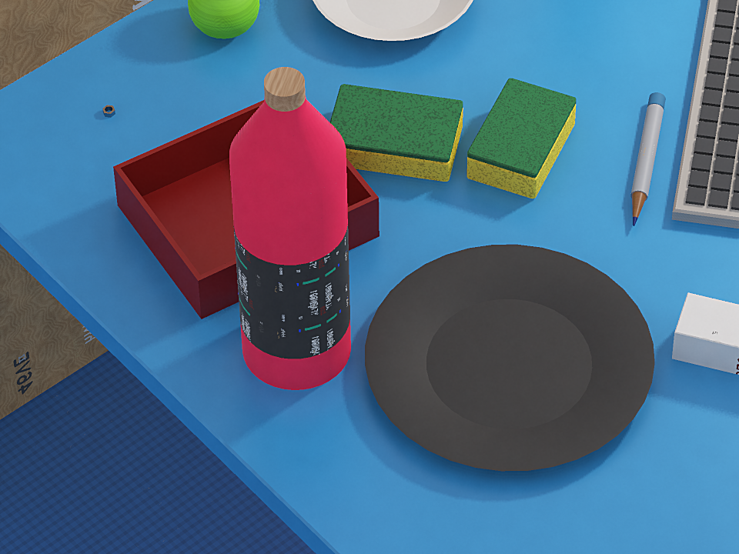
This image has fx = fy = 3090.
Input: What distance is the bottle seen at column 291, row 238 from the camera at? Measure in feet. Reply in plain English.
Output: About 7.6 ft.
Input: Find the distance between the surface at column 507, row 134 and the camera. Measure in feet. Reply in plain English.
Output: The depth is 8.5 ft.
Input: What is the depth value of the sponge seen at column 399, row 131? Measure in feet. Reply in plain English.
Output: Roughly 8.6 ft from the viewpoint.
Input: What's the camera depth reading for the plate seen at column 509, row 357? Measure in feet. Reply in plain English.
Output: The plate seen at column 509, row 357 sits about 8.1 ft away.
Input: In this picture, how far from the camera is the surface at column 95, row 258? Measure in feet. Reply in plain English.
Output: Somewhere near 8.4 ft.
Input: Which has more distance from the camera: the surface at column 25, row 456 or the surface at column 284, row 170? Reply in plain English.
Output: Farther: the surface at column 25, row 456
